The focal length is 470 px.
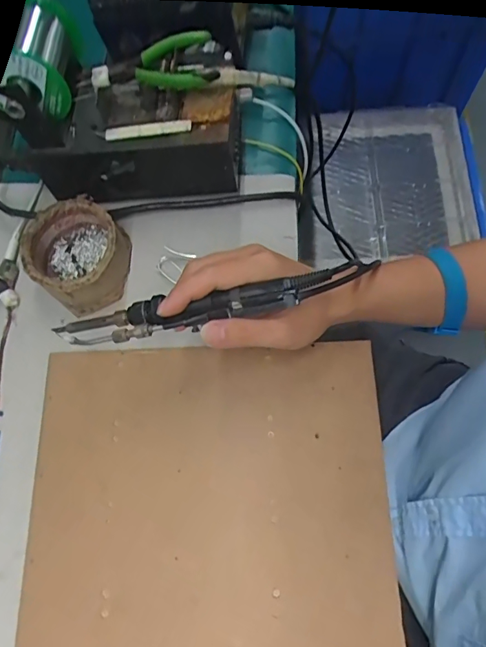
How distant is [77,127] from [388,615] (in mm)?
458

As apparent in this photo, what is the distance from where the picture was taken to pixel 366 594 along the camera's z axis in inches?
13.40

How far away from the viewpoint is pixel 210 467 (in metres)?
0.375

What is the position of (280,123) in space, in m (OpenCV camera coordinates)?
(0.039, -0.204, 0.477)

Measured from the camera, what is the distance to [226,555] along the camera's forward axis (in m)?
0.357

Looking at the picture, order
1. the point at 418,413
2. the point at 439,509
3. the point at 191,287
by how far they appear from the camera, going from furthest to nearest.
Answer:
the point at 418,413 → the point at 439,509 → the point at 191,287

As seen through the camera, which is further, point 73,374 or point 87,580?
point 73,374

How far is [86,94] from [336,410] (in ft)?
1.159

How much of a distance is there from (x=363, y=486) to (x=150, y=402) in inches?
7.27

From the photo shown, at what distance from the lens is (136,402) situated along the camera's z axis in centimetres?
39.6

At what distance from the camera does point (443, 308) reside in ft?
1.332

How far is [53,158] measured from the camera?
403 millimetres

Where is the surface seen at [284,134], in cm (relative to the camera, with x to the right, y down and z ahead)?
(4.3, -19.7, 48.7)

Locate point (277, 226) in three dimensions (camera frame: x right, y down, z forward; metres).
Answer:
(0.032, -0.091, 0.438)

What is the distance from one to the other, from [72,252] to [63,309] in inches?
2.15

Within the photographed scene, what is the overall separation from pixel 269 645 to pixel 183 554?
8.7 centimetres

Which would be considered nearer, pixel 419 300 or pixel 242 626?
pixel 242 626

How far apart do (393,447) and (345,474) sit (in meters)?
0.206

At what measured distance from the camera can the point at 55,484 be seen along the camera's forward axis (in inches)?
14.89

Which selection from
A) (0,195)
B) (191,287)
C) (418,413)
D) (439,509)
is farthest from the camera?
(418,413)

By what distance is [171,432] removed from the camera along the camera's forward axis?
386mm

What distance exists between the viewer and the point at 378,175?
1.010 m

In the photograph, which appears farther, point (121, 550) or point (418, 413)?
point (418, 413)
